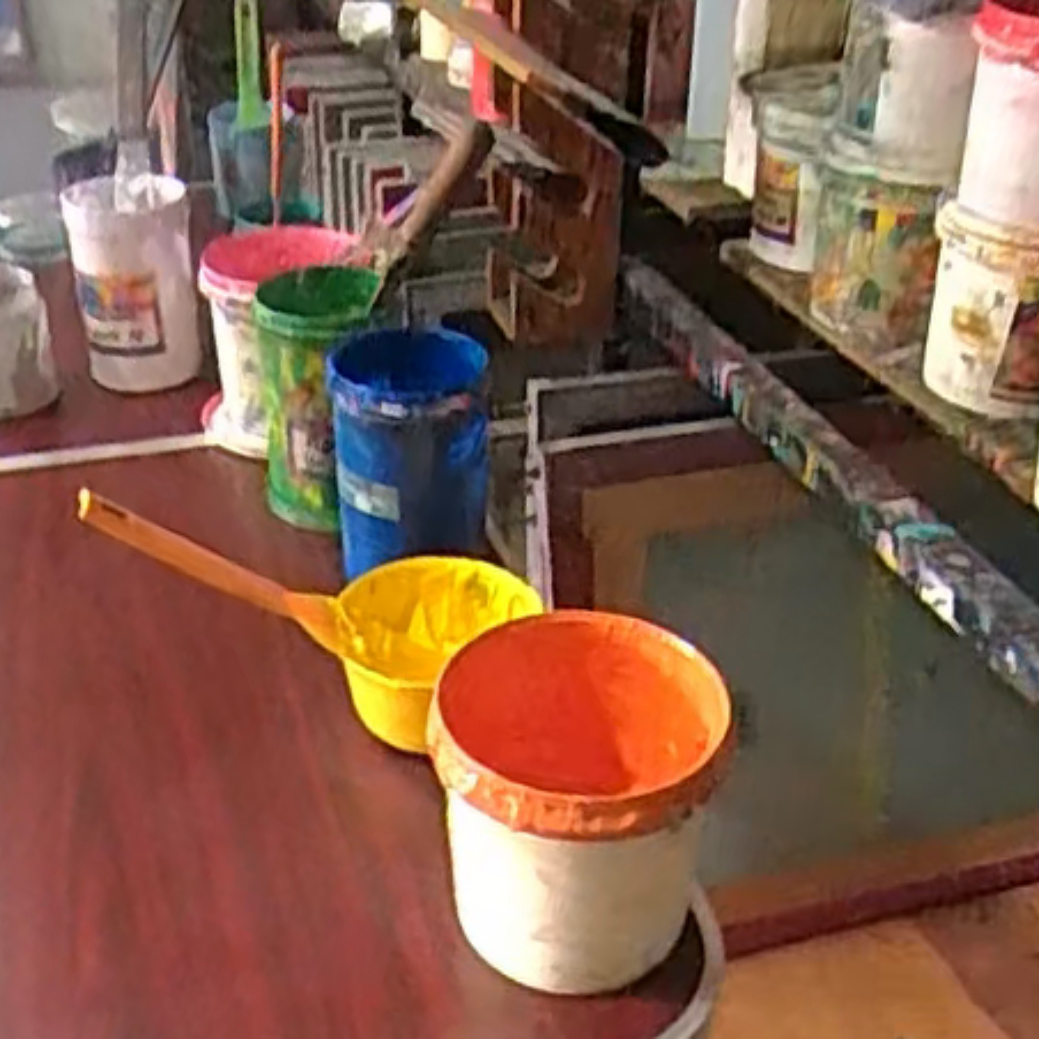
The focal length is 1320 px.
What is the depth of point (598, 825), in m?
0.54
